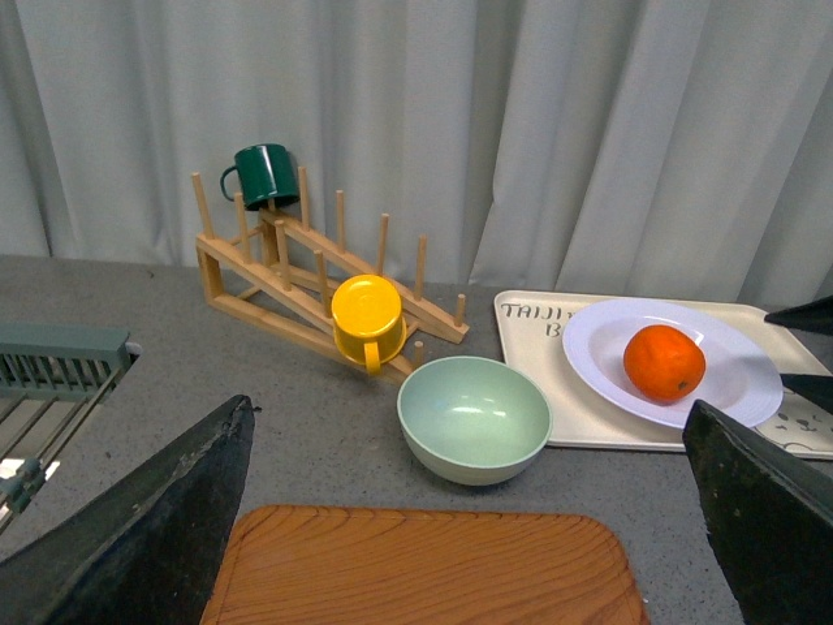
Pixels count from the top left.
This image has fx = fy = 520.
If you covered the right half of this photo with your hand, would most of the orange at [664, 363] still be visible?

no

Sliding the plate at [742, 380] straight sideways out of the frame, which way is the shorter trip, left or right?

right

